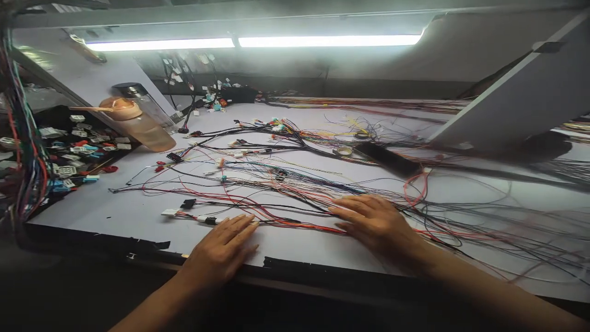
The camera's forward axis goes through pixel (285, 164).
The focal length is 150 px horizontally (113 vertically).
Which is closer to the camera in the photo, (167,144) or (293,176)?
(293,176)

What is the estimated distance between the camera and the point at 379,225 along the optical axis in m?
0.209

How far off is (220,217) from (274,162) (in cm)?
21.9

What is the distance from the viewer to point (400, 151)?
43.4cm

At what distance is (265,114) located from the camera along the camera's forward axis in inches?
25.26

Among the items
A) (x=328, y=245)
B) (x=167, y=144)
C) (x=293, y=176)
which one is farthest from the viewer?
(x=167, y=144)

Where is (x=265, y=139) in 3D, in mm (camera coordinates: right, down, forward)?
(-69, -116, 504)

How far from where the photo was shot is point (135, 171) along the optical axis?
0.412m

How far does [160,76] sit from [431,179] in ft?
3.387

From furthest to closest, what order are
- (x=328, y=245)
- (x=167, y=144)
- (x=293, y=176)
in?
1. (x=167, y=144)
2. (x=293, y=176)
3. (x=328, y=245)

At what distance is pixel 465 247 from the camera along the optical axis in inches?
9.81

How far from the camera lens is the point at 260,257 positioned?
0.822 feet

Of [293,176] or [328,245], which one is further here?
[293,176]

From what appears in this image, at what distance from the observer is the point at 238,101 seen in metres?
0.752

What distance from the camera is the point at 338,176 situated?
1.222ft

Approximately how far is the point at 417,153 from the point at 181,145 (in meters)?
0.754

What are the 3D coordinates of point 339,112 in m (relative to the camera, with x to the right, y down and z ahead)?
(0.234, -0.300, 0.630)

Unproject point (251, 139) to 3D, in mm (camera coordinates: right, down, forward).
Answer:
(-117, -118, 506)

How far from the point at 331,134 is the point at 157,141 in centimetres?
56.6

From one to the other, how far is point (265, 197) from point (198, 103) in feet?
2.603

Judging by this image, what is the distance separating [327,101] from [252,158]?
1.954 feet

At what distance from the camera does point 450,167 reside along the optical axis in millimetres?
397
